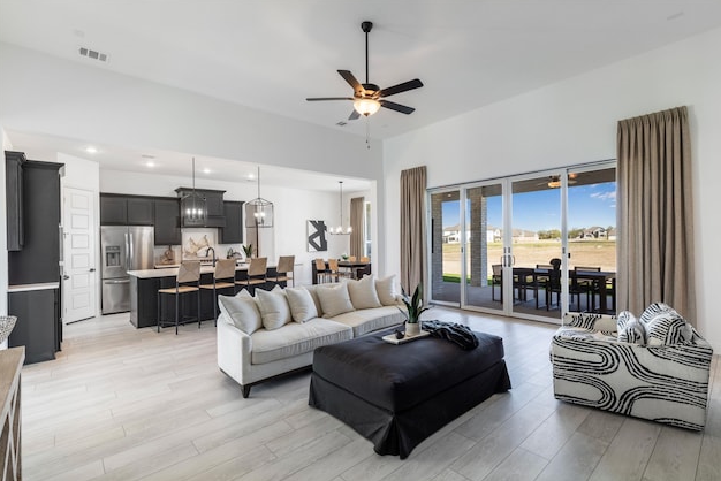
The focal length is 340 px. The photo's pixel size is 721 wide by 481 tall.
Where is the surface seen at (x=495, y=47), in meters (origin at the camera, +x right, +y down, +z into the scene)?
(1.62, -2.32, 4.06)

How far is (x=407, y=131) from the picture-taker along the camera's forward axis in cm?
727

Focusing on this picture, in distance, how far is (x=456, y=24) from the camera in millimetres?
3610

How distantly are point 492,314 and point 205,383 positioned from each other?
4762 mm

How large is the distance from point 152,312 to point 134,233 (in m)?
2.57

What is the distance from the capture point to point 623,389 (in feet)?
8.59

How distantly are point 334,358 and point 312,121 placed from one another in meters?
4.86

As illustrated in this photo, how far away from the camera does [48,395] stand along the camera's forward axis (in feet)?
10.6

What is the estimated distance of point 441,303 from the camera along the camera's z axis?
23.0 feet

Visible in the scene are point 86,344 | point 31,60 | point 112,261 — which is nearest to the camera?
point 31,60

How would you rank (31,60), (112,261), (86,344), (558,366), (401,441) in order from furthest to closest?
(112,261) > (86,344) > (31,60) > (558,366) > (401,441)

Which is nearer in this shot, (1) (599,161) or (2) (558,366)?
(2) (558,366)

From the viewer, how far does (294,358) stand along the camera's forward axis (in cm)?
340

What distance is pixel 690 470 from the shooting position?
2.03 m

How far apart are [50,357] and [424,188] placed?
6344 millimetres

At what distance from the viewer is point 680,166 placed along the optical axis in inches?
160

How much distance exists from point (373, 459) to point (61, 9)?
4837mm

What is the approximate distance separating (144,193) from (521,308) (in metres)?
8.49

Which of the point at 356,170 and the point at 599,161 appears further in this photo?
the point at 356,170

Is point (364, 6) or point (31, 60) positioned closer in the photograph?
point (364, 6)

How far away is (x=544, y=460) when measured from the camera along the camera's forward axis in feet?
7.05

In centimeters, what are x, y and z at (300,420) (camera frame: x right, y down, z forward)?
(-48, 144, 271)

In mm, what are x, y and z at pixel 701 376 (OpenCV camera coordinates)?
(2398, 958, 2362)
